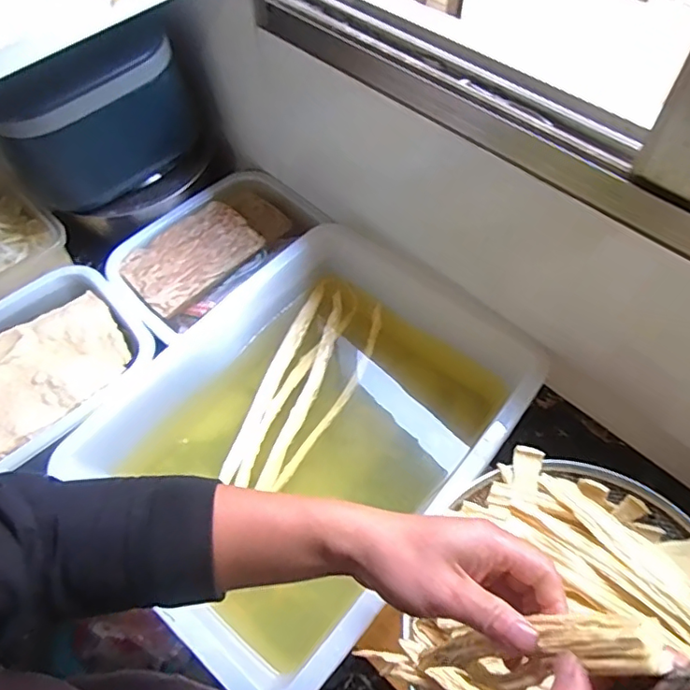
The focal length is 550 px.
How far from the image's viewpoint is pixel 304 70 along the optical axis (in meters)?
0.736

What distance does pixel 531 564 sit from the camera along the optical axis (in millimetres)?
335

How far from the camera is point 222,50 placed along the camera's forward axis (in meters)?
0.689

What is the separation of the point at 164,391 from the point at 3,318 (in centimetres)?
24.5

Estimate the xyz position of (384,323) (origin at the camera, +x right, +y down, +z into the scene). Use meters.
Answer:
(0.056, -0.030, 0.777)

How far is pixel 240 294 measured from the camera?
2.342 ft

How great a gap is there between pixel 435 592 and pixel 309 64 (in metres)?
0.666

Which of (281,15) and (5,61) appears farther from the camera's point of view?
(281,15)

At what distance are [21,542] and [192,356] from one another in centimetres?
40.2

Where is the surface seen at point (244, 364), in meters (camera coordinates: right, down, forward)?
(-0.139, 0.026, 0.763)

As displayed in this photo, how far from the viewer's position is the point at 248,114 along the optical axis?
0.781 metres

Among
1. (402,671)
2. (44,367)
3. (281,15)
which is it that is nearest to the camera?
(402,671)

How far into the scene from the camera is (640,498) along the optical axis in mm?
505

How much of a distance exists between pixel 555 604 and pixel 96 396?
547 millimetres

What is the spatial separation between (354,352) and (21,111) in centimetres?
48.3

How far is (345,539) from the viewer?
0.346 metres

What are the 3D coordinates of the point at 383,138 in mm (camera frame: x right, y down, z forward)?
(58, -310, 820)

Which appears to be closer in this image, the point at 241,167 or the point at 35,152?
the point at 35,152

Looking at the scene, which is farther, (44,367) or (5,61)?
(44,367)

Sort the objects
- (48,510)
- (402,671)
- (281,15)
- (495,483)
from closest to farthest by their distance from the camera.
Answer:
(48,510)
(402,671)
(495,483)
(281,15)

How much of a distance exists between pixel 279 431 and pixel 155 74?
46.7 cm

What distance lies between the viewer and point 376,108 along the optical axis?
31.16 inches

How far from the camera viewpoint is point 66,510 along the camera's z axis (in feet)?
1.115
